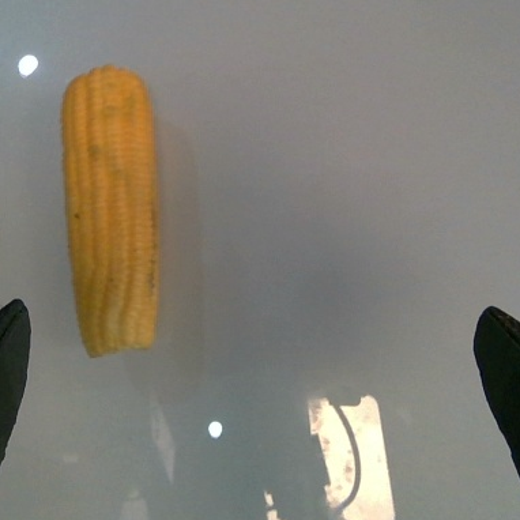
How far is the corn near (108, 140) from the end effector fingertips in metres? 0.192 meters
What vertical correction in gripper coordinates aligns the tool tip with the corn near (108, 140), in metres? down: 0.041 meters
